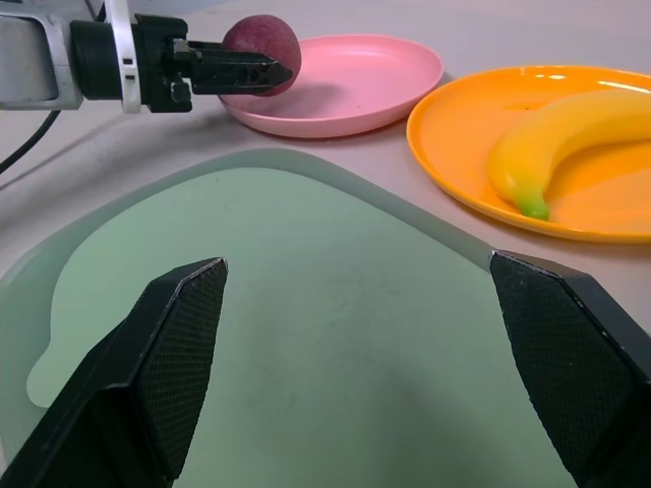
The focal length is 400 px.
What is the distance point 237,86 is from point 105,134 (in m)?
0.153

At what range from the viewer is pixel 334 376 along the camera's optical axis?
0.159 m

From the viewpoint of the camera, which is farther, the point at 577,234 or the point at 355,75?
the point at 355,75

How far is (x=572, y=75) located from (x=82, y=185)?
0.375m

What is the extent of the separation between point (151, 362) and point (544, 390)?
7.2 centimetres

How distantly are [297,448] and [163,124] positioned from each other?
1.034 feet

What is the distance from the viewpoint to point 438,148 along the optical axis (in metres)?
0.268

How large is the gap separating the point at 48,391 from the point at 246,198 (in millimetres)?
143

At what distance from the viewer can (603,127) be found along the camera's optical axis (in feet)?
0.782

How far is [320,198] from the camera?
9.74 inches

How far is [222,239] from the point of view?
0.228 metres

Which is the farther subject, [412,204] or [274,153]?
[274,153]

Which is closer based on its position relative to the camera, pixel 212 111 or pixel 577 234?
pixel 577 234

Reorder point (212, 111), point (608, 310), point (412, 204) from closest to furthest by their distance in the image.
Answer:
point (608, 310) → point (412, 204) → point (212, 111)

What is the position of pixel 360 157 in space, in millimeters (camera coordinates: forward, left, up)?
(283, -28, 61)

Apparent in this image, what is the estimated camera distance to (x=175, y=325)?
69mm

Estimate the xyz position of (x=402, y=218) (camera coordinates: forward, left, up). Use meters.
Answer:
(0.228, -0.046, 0.014)

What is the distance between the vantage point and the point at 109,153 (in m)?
0.333

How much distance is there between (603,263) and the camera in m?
0.187

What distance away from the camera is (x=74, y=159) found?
332 mm

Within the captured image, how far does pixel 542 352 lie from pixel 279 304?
0.421 ft

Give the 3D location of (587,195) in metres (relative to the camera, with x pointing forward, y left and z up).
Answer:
(0.218, -0.145, 0.026)

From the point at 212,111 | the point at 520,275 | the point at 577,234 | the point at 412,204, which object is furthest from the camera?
the point at 212,111
